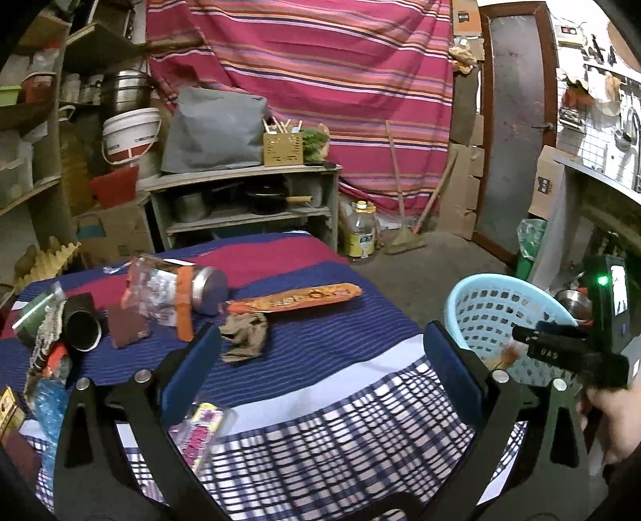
Q: is point (495, 299) more distant from the lens than the pink-printed wrapper
A: Yep.
Q: Any cloth-covered table in view?
A: Yep.
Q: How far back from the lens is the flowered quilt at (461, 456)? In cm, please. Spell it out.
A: Not in frame.
Q: Depth to the oil bottle at (361, 233), please. In cm, please. Spell it out.
A: One hundred twenty-eight centimetres.
